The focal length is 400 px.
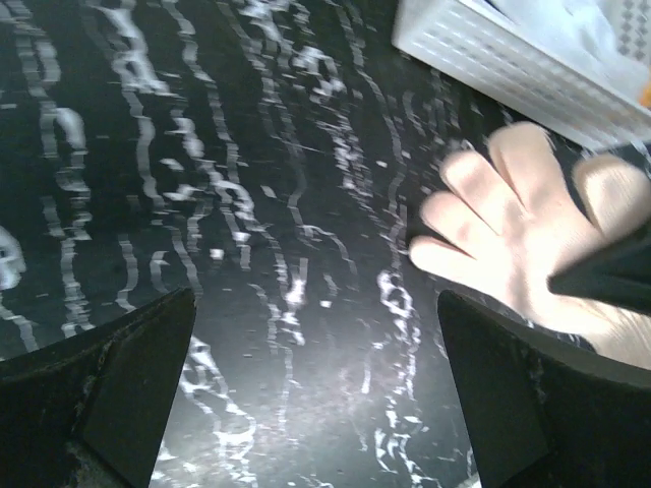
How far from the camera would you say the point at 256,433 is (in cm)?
28.3

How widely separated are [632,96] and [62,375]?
0.535 m

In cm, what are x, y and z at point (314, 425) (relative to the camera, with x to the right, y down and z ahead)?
(-0.2, 13.4, 30.0)

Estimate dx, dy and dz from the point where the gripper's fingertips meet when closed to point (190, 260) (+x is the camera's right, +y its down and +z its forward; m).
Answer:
(-0.086, -0.010, 0.124)

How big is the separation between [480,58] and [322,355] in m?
0.274

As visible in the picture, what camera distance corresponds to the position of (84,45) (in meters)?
0.256

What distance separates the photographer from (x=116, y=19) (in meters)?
0.264

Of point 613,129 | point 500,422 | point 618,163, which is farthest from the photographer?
point 613,129

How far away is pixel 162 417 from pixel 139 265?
16.2 centimetres

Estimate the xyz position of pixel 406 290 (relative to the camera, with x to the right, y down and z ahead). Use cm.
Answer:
(7.5, 3.6, 33.8)

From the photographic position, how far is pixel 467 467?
13.85 inches

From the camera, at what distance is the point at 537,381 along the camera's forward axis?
8.2cm

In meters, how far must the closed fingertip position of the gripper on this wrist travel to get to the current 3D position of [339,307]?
0.167

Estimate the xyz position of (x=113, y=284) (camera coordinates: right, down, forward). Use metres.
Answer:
(-0.131, 0.023, 0.254)

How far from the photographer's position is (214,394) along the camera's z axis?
0.897 feet

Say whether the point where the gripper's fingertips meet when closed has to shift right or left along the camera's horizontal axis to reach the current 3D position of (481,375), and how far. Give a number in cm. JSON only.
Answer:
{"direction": "right", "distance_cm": 4.6}

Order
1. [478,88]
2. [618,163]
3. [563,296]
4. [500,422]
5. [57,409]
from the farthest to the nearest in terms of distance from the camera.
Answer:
[478,88] → [563,296] → [618,163] → [500,422] → [57,409]

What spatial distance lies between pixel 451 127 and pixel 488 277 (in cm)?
14.5

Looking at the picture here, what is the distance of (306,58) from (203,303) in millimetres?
205

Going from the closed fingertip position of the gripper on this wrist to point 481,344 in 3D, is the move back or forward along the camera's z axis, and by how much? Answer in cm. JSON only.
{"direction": "back", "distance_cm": 3.9}

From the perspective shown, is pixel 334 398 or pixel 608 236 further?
pixel 334 398

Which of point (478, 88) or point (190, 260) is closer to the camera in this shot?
point (190, 260)

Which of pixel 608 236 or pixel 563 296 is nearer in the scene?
pixel 608 236

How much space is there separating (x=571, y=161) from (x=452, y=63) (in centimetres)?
19.1

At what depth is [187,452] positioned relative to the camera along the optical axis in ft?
0.868

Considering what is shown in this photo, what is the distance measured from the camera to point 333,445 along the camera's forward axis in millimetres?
304

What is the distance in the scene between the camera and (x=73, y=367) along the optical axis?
7.8cm
